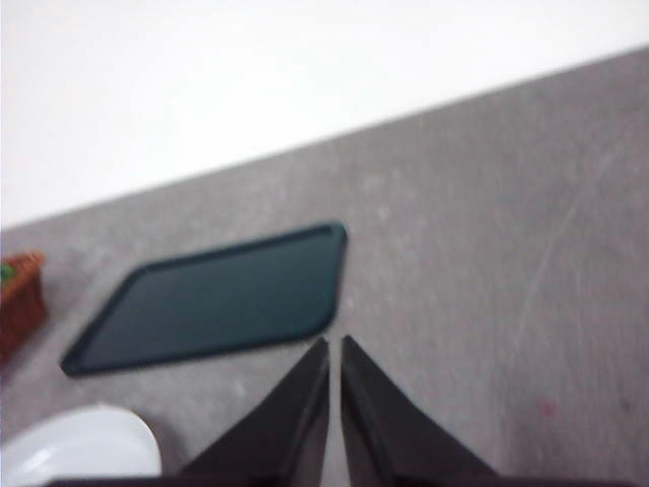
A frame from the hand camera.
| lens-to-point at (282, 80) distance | 67.9 centimetres |
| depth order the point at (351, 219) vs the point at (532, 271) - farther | the point at (351, 219) |
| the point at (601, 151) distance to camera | 43.8 centimetres |
